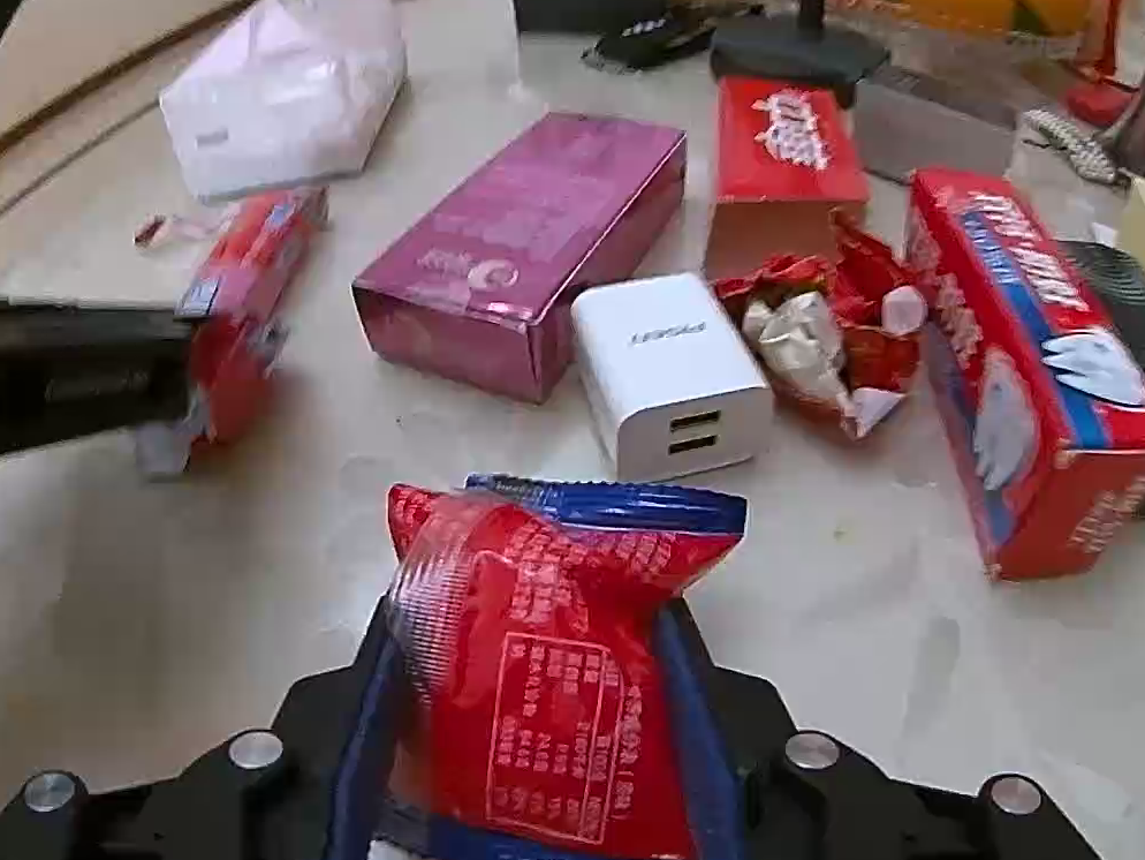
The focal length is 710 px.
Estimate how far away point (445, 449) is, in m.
0.181
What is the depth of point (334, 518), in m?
0.169
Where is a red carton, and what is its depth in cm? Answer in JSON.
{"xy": [1056, 430], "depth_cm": 10.8}
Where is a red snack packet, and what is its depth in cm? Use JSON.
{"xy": [538, 737], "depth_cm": 10.0}
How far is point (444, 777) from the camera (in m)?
0.103
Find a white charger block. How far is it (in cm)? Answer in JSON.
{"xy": [680, 399], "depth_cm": 14.8}
